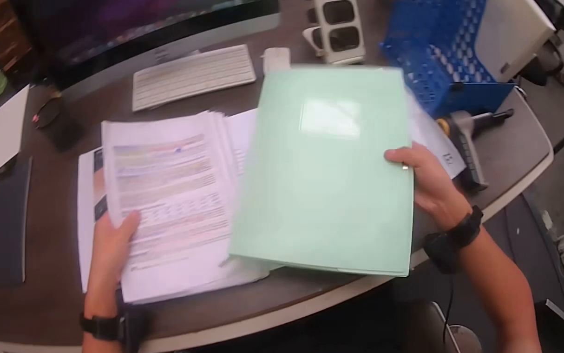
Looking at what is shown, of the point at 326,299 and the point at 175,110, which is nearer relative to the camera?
the point at 326,299

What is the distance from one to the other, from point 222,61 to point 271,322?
0.552 metres

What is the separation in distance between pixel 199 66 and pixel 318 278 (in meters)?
0.520

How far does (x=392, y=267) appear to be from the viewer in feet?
1.111

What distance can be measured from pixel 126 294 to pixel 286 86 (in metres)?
0.418

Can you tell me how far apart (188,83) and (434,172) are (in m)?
0.522

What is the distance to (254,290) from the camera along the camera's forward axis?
0.405 m

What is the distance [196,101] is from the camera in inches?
23.61

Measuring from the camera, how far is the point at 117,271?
0.351 meters

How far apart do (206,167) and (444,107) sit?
1.557 feet

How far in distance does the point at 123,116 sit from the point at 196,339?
482 millimetres

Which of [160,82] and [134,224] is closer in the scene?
[134,224]

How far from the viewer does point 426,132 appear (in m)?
0.547

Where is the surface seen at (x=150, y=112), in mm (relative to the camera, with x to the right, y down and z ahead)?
(-294, -143, 578)

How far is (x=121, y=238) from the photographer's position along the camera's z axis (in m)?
0.372

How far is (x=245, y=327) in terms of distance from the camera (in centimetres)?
39.1

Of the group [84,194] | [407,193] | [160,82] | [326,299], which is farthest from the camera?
[160,82]

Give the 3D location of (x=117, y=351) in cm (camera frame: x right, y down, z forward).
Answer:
(-24.2, 26.1, 31.0)

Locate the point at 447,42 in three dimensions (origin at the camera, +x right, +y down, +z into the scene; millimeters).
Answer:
(422, -336, 575)

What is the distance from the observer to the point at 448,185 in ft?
1.147

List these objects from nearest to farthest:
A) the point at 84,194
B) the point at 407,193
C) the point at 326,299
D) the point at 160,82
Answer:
the point at 407,193 < the point at 326,299 < the point at 84,194 < the point at 160,82

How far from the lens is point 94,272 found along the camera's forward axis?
0.328 m
